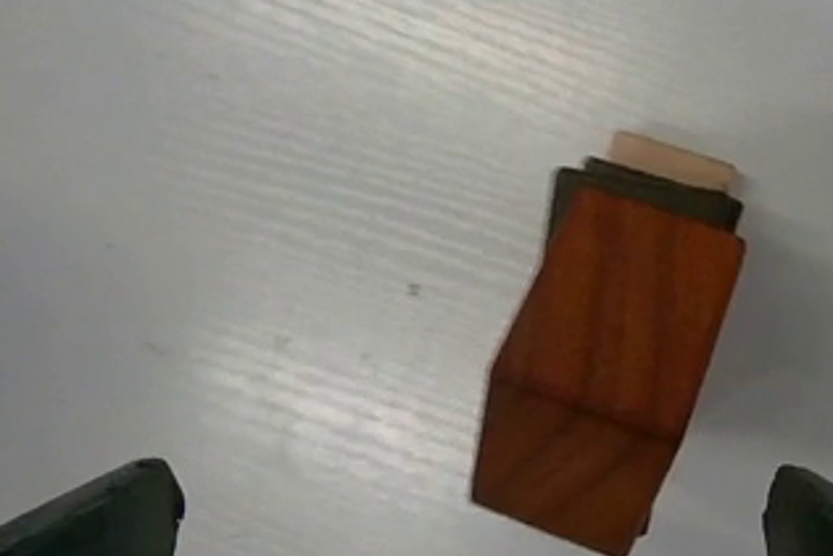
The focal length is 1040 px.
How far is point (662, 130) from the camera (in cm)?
25.5
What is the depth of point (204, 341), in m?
0.286
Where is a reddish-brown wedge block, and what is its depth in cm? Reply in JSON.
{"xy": [597, 378], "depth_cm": 16.7}
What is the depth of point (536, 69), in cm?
25.9
